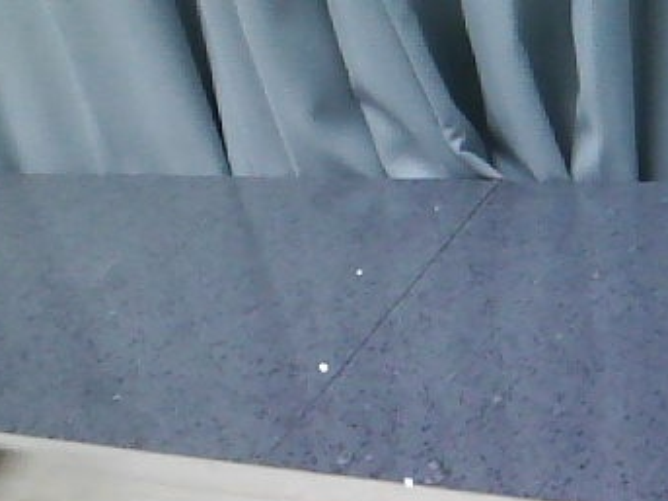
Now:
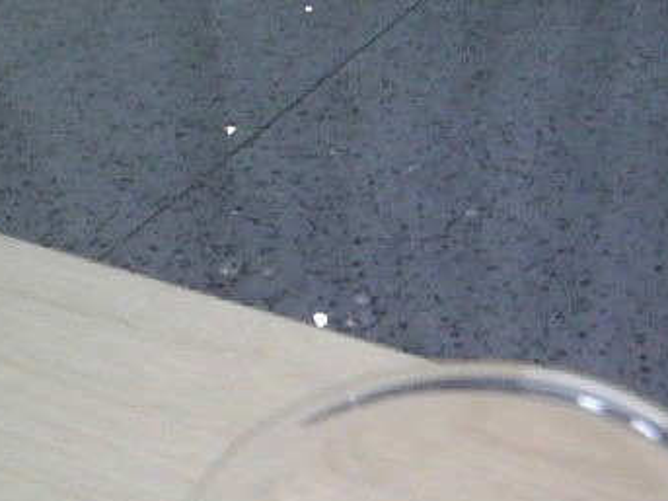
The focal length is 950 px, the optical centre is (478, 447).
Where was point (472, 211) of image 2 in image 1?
[497, 397]
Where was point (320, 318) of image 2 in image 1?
[408, 481]
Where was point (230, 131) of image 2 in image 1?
[324, 368]
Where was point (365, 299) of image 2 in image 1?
[435, 465]
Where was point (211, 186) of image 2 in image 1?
[319, 407]
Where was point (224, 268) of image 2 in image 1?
[340, 458]
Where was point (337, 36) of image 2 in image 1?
[383, 289]
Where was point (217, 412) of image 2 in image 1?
out of view
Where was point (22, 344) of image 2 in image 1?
out of view
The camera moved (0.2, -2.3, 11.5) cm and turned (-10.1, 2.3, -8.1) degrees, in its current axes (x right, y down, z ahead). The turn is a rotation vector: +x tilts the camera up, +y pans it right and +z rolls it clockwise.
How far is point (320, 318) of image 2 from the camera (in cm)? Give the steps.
In image 1: (408, 481)
Lens distortion: small
With the camera's turn undone = (408, 481) rotated by (10.1, -2.3, 8.1) degrees = (376, 300)
Parallax in x = 376 − 320 = 56 px
Pixels from centre = 376 − 478 = -102 px
Depth = (focal length × move right − pixels from centre × move ahead) / parallax = (950 × 0.2 − (-102) × 11.5) / 56 = (190 − (-1173)) / 56 = 1363 / 56 = 24.3 cm
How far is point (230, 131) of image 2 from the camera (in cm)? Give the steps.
In image 1: (324, 368)
Lens distortion: small
With the camera's turn undone = (324, 368) rotated by (10.1, -2.3, 8.1) degrees = (304, 169)
Parallax in x = 304 − 230 = 74 px
Pixels from centre = 304 − 478 = -174 px
Depth = (focal length × move right − pixels from centre × move ahead) / parallax = (950 × 0.2 − (-174) × 11.5) / 74 = (190 − (-2001)) / 74 = 2191 / 74 = 29.6 cm
